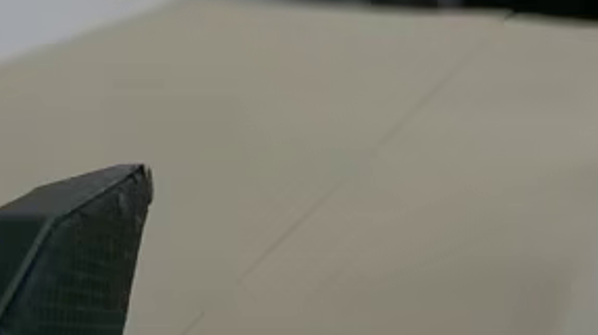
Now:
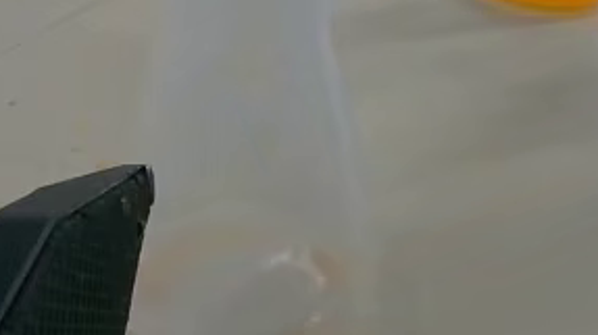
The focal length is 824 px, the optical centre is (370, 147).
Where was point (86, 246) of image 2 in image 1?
on the gripper
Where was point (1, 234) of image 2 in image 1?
on the gripper
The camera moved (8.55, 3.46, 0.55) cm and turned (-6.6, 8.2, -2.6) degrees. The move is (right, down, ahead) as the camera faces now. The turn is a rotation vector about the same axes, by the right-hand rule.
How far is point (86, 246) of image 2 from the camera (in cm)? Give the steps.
Match in image 1: it moves with the camera, so can't triangulate
Depth by eye ≈ 7.8 cm
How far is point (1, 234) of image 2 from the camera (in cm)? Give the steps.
Match in image 1: it moves with the camera, so can't triangulate
Depth by eye ≈ 7.3 cm
